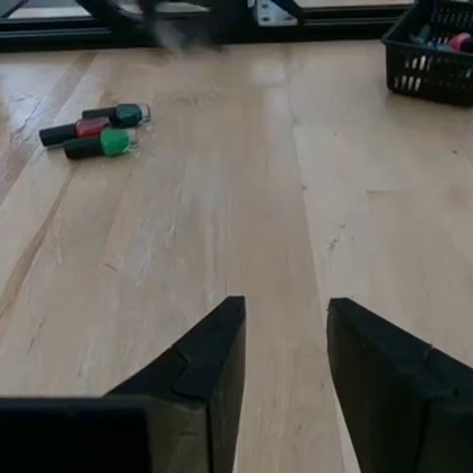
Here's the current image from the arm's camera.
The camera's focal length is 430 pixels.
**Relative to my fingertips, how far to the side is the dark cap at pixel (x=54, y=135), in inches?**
7.1 inches to the left, more or less.

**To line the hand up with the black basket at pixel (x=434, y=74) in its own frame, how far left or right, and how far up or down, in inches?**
It's 6.5 inches to the right and 2.4 inches up in the gripper's frame.

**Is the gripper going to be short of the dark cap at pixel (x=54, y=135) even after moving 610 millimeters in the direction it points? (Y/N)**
N

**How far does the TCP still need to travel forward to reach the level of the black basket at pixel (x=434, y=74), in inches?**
Around 12.9 inches forward.

